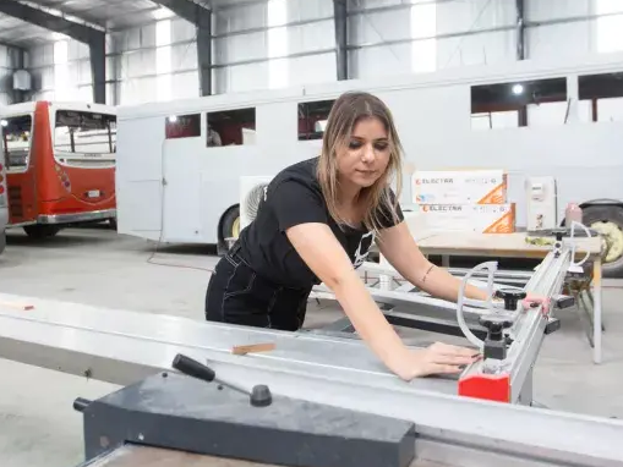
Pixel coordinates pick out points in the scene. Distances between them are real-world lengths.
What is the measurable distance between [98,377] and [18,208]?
869 cm

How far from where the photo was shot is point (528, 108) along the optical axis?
5.94 m

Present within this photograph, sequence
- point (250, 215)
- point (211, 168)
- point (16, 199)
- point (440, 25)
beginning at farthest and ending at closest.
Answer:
point (440, 25)
point (16, 199)
point (211, 168)
point (250, 215)

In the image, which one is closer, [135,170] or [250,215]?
[250,215]

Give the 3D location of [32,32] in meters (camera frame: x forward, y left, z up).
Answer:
(18.37, 9.35, 6.78)

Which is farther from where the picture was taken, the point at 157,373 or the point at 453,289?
the point at 453,289

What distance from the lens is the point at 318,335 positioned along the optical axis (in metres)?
1.50

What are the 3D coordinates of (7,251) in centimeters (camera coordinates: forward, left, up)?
(869, 467, -25)

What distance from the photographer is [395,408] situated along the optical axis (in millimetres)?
977

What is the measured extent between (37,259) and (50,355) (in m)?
7.03

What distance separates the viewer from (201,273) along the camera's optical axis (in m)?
6.50

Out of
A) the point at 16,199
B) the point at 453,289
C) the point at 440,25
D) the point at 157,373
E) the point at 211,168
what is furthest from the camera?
the point at 440,25

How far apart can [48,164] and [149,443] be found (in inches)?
341

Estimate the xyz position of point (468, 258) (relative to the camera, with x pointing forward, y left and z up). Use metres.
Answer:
(6.29, -1.72, -0.26)

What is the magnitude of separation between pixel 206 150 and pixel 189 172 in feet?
1.33

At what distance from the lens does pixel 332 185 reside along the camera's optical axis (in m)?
1.46

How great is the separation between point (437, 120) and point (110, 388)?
4360 millimetres

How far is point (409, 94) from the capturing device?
6.17 m

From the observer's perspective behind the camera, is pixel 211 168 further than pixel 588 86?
Yes

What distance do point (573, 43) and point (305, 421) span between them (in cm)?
1363

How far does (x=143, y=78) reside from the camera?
17373 mm

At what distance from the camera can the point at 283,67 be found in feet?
50.0

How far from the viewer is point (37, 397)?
9.31ft
